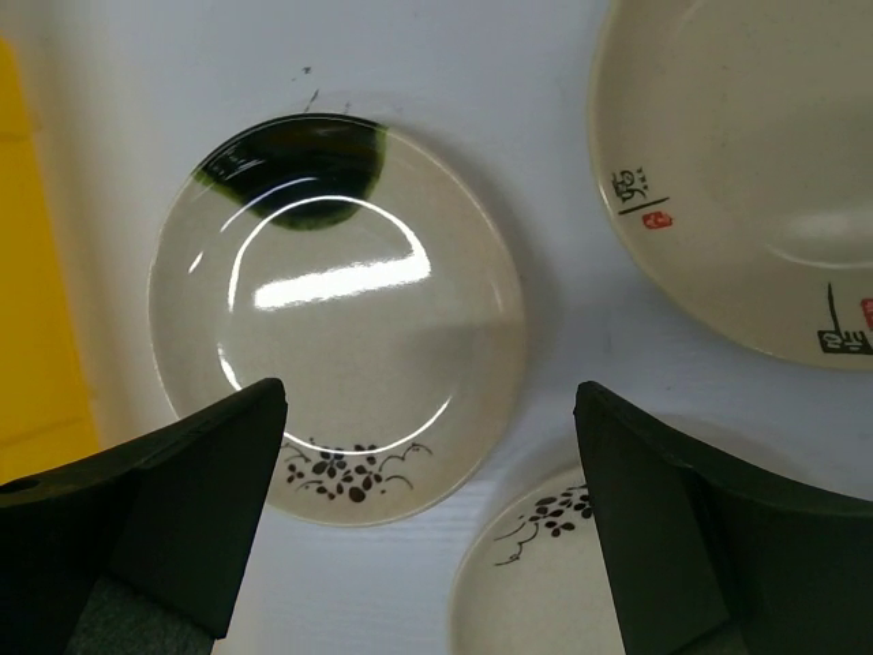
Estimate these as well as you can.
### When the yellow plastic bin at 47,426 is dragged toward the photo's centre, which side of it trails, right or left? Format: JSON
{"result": "left"}

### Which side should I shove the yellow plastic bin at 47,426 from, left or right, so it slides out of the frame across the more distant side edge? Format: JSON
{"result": "left"}

